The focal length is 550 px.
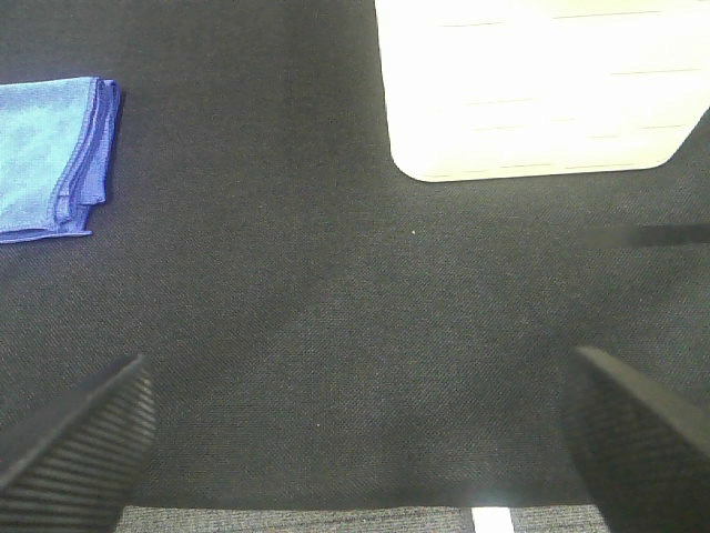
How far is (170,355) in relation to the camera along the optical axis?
36.0cm

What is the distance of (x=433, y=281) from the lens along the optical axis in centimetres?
38.5

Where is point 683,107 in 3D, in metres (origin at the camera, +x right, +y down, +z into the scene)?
(0.214, -0.091, 0.365)

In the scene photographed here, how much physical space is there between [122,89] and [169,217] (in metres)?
0.156

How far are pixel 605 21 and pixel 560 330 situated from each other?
186mm

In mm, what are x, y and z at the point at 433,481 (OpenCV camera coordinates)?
(44, 132, 315)

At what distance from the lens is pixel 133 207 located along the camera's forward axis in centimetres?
42.6

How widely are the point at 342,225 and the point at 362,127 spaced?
0.102 metres

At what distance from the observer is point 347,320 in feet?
1.215

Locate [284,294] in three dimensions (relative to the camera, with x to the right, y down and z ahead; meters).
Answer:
(-0.049, 0.033, 0.382)

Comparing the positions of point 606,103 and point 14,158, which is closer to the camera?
point 606,103

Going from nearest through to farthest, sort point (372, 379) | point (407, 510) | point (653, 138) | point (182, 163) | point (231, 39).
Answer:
point (407, 510) → point (372, 379) → point (653, 138) → point (182, 163) → point (231, 39)

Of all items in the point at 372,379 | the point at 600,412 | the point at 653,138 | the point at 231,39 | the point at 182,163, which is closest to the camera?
the point at 600,412

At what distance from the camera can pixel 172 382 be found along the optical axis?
1.149ft

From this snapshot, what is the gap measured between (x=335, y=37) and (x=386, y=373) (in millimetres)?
336

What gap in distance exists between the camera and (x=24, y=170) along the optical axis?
432mm

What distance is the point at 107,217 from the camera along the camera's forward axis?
0.422 meters

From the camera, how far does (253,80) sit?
501mm

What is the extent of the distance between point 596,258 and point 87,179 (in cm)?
38.3

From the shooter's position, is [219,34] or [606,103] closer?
[606,103]

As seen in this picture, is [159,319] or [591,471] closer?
[591,471]

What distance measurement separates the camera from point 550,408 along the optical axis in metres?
0.335

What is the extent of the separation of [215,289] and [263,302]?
3.6 centimetres
